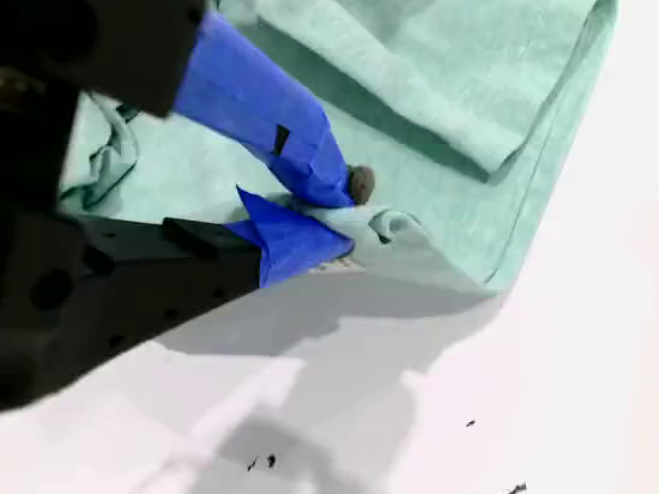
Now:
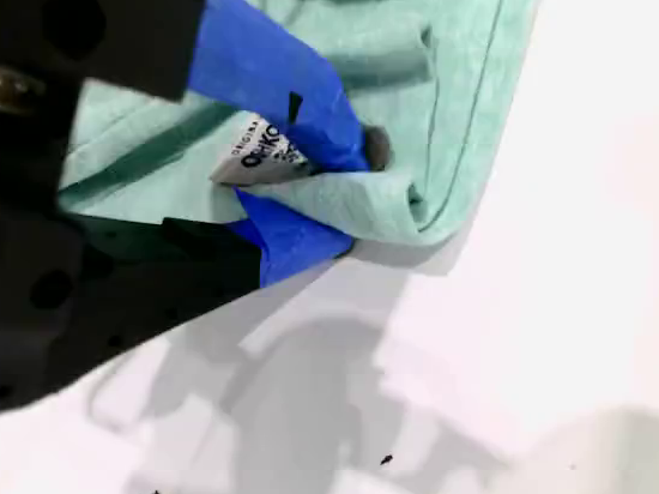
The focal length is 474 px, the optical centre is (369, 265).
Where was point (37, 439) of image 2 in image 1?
[116, 416]
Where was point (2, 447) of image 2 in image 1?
[67, 427]
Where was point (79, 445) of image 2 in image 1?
[172, 417]
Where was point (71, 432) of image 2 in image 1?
[162, 406]
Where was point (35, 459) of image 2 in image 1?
[112, 434]
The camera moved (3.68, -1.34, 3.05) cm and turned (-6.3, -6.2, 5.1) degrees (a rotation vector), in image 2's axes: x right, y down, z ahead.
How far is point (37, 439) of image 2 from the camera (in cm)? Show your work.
Same point in image 1: (116, 416)
Lens distortion: small
With the camera's turn undone = (116, 416) rotated by (6.3, 6.2, -5.1) degrees = (196, 373)
Parallax in x = 196 - 37 = 159 px
Pixels from centre = 196 - 369 = -173 px
Depth = (focal length * move right - pixels from centre * move ahead) / parallax = (474 * 3.68 - (-173) * 3.05) / 159 = (1744.32 - (-527.65)) / 159 = 2271.97 / 159 = 14.3 cm
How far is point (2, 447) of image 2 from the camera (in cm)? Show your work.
Same point in image 1: (67, 427)
Lens distortion: small
With the camera's turn undone = (67, 427) rotated by (6.3, 6.2, -5.1) degrees = (154, 385)
Parallax in x = 154 - 2 = 152 px
Pixels from centre = 154 - 369 = -215 px
Depth = (focal length * move right - pixels from centre * move ahead) / parallax = (474 * 3.68 - (-215) * 3.05) / 152 = (1744.32 - (-655.75)) / 152 = 2400.07 / 152 = 15.8 cm
